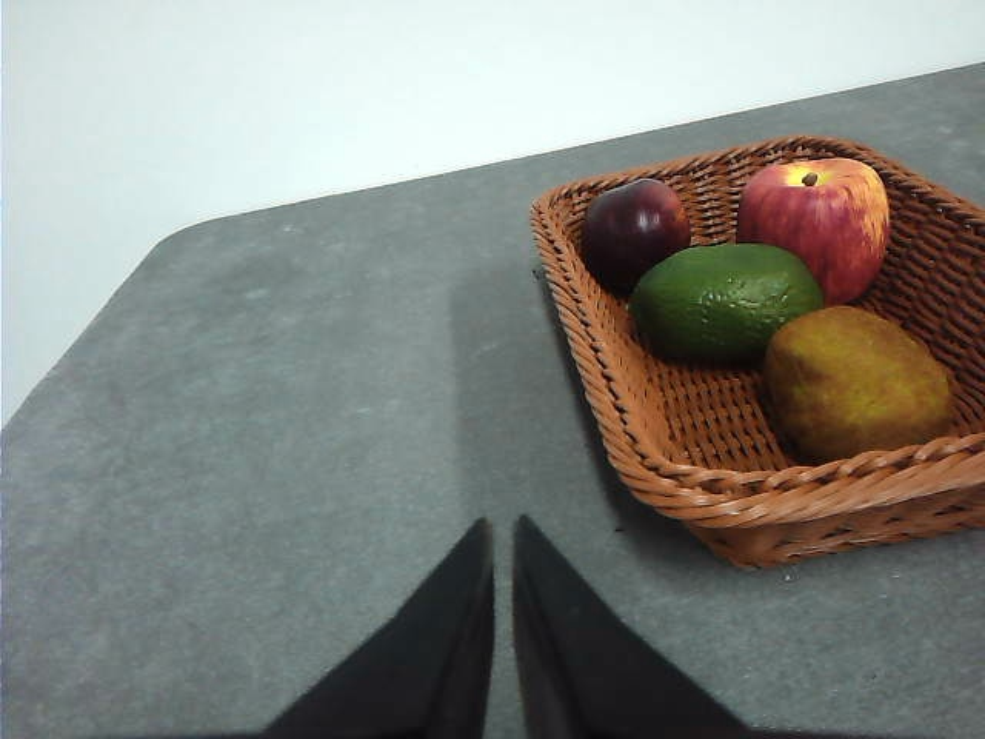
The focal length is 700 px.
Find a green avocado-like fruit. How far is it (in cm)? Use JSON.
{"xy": [725, 299], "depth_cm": 30.7}
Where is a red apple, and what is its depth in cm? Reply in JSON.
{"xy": [814, 216], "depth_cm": 32.7}
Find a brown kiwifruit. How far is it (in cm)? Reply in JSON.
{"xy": [856, 384], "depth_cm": 24.6}
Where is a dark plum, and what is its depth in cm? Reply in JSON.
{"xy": [631, 228], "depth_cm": 38.0}
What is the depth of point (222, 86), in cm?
64.6
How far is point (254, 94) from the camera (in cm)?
65.2
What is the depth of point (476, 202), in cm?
62.5
